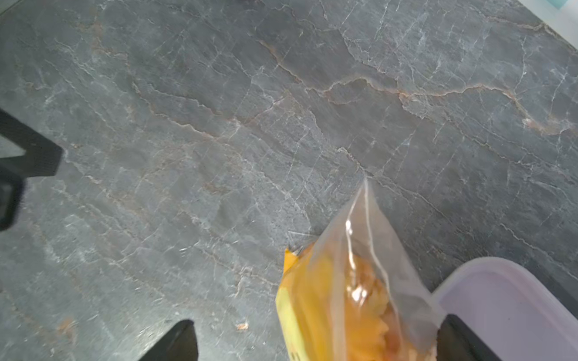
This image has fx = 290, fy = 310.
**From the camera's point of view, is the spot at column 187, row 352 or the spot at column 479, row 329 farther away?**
the spot at column 479, row 329

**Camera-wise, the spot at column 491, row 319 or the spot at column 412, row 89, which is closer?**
the spot at column 491, row 319

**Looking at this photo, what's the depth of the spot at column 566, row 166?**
8.0 inches

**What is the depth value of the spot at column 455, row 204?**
8.3 inches

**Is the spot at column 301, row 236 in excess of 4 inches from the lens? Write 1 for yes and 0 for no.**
1

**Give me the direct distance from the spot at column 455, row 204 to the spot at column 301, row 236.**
4.7 inches

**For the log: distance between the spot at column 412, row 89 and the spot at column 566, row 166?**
5.0 inches

